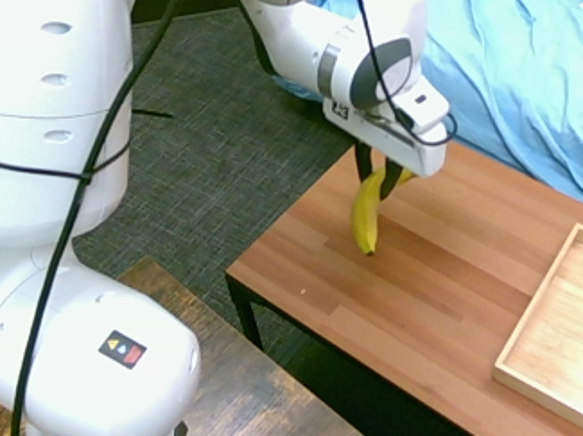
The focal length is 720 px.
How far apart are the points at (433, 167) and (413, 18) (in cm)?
21.4
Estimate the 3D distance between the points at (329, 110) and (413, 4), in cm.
25.8
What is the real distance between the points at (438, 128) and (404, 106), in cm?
6.0
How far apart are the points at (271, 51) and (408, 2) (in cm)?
17.2
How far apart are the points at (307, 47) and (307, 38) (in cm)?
1.1
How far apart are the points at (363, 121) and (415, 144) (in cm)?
9.2
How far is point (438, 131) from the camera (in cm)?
96.4
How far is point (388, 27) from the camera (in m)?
0.845
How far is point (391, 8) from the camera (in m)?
0.853
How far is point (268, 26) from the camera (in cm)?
80.5
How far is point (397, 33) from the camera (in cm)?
85.3
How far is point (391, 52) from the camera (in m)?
0.832
